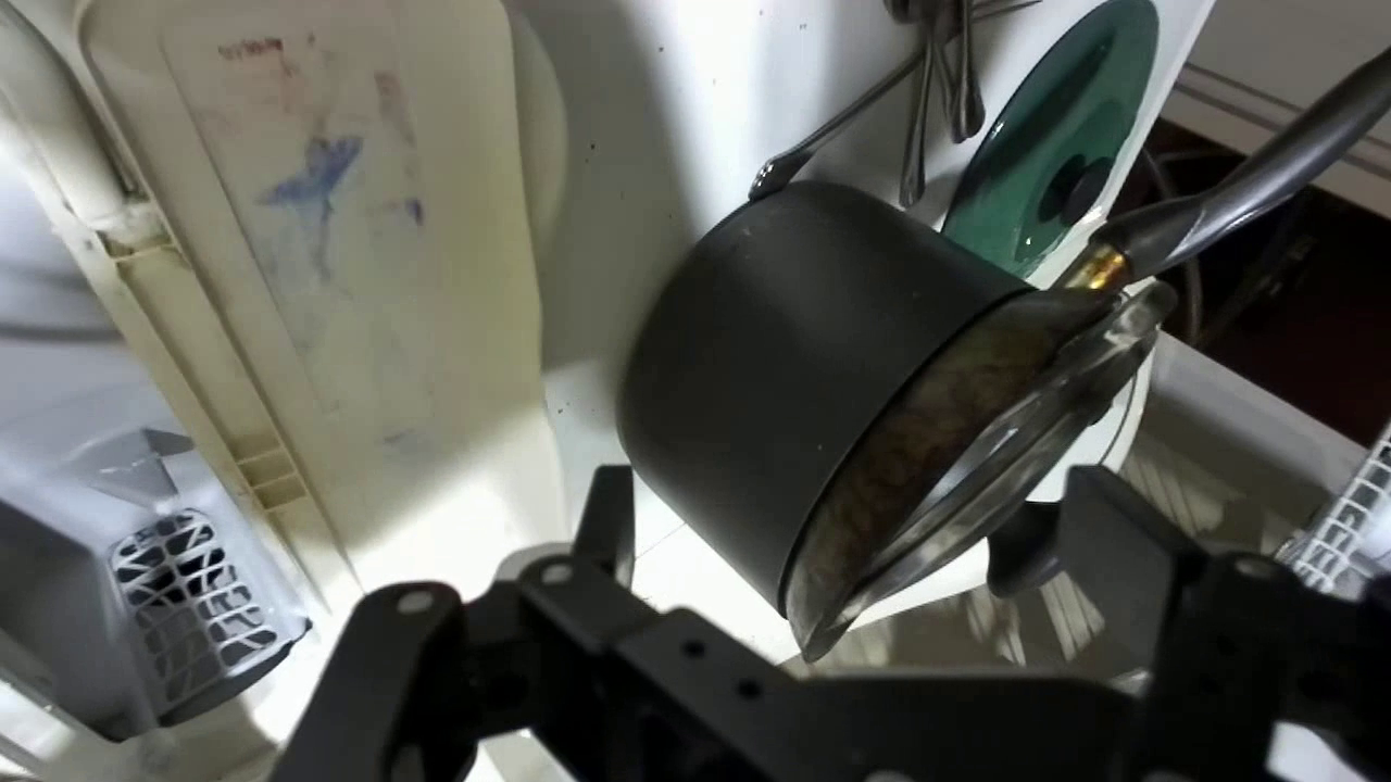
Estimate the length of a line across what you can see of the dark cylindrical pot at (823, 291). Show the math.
Actual size ~ 16.2 cm
Opposite edges: (677, 511), (901, 213)
Size in pixels = sqrt((901 - 677)**2 + (511 - 213)**2) = 373 px
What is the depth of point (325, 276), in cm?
22.4
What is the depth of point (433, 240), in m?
0.244
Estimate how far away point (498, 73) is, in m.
0.224
